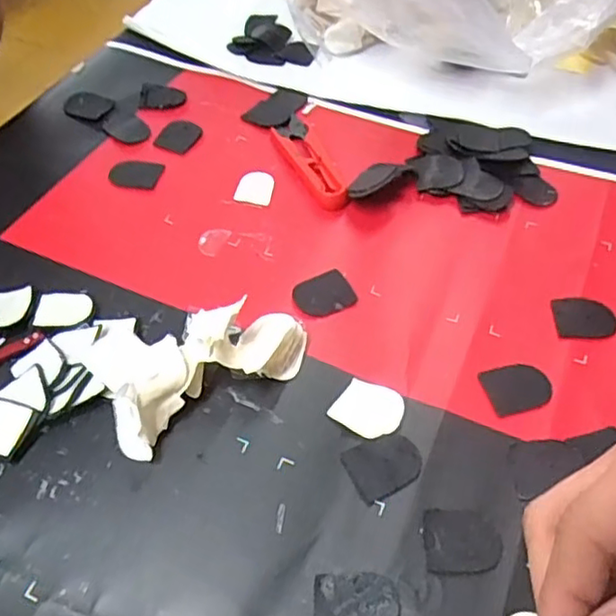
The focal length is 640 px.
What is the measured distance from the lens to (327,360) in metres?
0.341

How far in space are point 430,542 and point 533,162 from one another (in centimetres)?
28.2

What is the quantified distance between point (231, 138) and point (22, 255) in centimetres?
16.9

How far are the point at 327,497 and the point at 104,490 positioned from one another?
0.334 feet

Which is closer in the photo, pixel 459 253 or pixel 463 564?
pixel 463 564

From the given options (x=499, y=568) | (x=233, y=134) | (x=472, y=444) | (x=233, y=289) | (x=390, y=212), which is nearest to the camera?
(x=499, y=568)

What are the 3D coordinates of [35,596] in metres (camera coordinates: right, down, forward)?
(-0.113, 0.120, 0.267)

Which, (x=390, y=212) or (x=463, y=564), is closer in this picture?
(x=463, y=564)

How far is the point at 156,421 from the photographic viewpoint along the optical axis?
1.001 feet

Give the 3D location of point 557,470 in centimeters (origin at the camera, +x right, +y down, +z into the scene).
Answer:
(11.7, 7.6, 30.2)

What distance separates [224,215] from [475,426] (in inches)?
8.15

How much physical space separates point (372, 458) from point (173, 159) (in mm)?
265

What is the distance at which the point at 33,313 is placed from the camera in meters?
0.354

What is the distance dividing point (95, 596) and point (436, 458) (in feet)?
0.535

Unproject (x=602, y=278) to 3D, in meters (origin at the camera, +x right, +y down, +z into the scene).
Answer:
(0.174, -0.017, 0.378)

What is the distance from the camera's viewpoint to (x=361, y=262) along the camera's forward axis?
388 millimetres

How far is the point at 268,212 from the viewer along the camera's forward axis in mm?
421

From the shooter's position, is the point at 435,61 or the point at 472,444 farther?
the point at 435,61

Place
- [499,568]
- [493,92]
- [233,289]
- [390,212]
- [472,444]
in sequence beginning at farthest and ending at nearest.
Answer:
1. [493,92]
2. [390,212]
3. [233,289]
4. [472,444]
5. [499,568]

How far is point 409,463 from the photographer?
0.306 metres

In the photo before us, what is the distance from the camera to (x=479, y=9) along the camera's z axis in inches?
17.11

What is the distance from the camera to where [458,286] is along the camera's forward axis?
38.1 centimetres

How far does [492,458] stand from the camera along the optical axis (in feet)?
1.011
